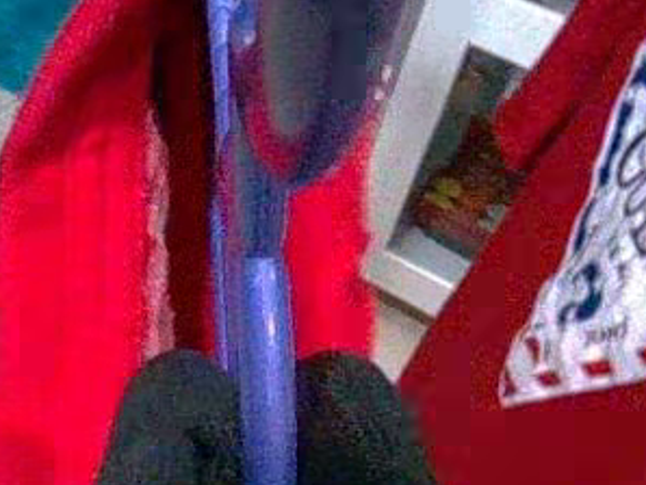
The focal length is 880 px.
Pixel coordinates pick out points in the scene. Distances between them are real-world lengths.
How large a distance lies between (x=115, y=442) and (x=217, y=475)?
0.010m

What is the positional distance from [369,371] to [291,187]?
3.0 centimetres

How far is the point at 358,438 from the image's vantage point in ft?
0.249

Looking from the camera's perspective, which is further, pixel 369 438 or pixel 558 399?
pixel 558 399

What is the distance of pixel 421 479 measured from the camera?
0.073 meters

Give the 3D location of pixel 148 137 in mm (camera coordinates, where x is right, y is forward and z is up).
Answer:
(-29, 144, 17)

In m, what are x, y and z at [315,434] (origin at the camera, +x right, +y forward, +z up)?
(-0.001, 0.079, -0.017)

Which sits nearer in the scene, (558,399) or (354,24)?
(354,24)

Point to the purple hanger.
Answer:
(250, 286)

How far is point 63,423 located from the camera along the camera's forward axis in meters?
0.135

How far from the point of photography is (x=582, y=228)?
1.869 ft

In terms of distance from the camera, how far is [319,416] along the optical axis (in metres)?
0.080

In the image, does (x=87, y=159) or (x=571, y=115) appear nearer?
(x=87, y=159)

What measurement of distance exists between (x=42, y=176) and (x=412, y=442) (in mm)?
87

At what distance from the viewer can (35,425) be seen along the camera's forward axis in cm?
13.4

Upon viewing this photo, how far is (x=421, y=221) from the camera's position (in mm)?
1271

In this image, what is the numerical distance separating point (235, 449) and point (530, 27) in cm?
95.7

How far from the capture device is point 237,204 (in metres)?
0.077
